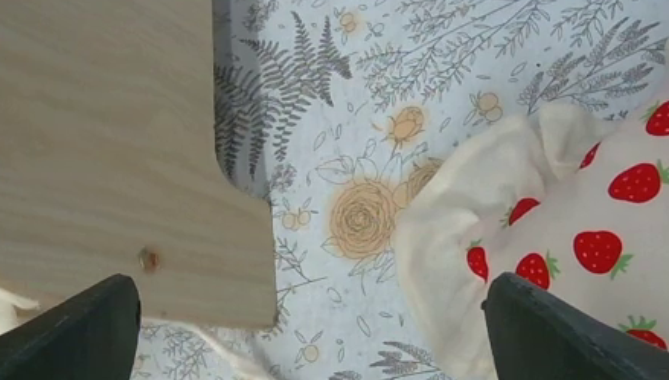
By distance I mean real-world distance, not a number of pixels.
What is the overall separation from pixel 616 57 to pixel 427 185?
10.5cm

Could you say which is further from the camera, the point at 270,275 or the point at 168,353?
the point at 168,353

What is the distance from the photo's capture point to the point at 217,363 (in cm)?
38.4

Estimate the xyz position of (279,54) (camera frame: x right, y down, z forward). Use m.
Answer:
(-0.035, -0.086, 0.420)

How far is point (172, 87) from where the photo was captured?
1.078 ft

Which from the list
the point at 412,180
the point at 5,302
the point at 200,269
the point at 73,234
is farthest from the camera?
the point at 412,180

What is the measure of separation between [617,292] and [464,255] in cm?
7.6

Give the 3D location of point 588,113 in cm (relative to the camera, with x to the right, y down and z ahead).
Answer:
(11.1, -3.3, 29.0)

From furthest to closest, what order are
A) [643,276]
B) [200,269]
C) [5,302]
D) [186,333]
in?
[186,333]
[200,269]
[5,302]
[643,276]

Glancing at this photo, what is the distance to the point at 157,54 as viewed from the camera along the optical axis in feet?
1.061

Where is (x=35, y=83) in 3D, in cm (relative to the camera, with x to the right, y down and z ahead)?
(-11.8, -4.2, 25.8)

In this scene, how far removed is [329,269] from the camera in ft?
1.184

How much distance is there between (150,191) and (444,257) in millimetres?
138

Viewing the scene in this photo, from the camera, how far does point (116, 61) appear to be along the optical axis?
0.299 meters

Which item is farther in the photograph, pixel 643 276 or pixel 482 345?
pixel 482 345

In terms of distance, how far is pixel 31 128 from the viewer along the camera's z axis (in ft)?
0.826

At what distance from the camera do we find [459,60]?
35.1cm

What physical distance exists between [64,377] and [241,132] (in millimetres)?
326

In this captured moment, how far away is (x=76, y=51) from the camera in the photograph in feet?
0.919

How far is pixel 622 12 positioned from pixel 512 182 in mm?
101

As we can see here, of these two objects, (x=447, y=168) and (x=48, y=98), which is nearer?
(x=48, y=98)

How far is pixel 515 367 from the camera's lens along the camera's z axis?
0.127 m

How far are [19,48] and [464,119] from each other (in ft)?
0.688
